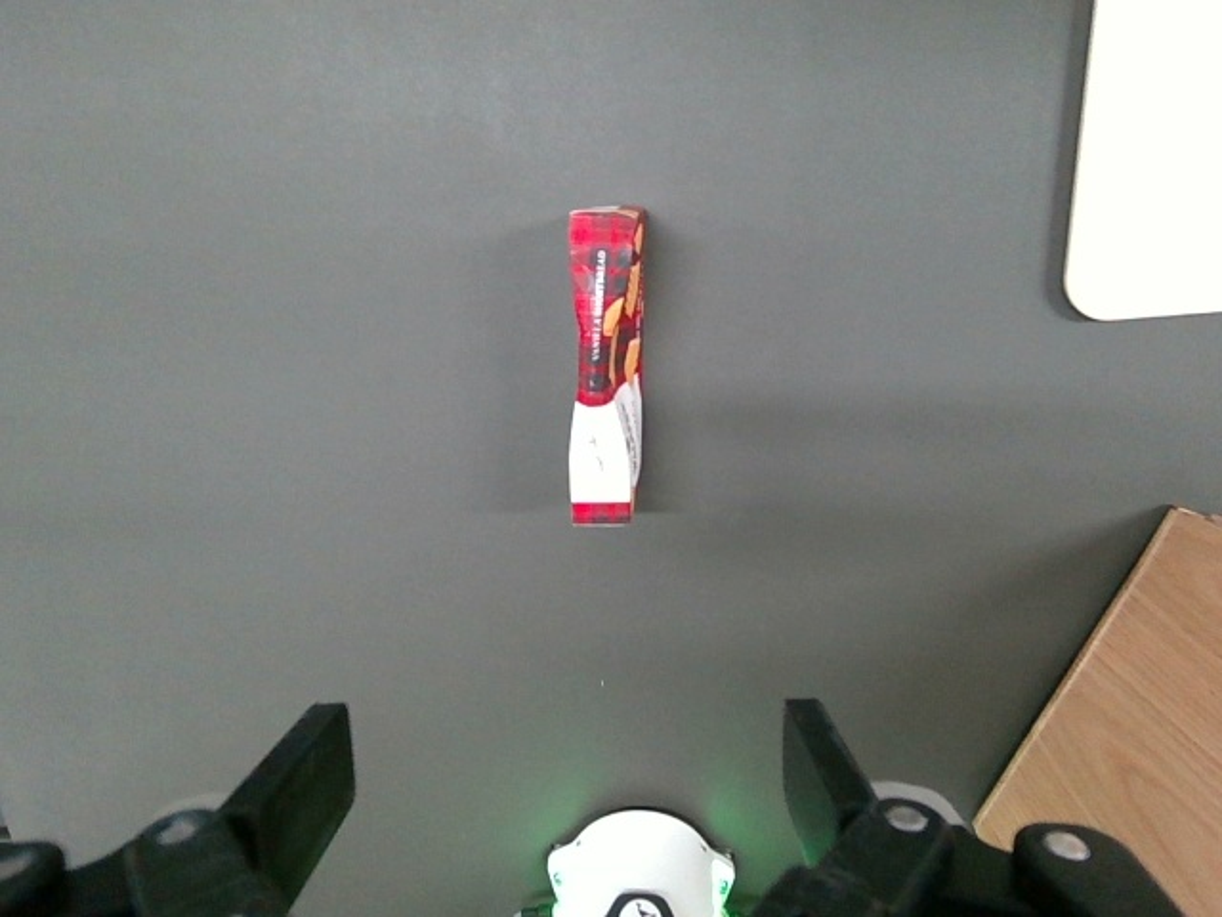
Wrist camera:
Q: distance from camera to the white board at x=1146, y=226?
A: roughly 19.9 inches
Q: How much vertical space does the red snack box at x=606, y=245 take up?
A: roughly 3.9 inches
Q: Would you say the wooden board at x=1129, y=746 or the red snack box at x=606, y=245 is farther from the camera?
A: the wooden board
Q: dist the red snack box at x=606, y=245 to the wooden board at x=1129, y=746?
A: roughly 20.6 inches
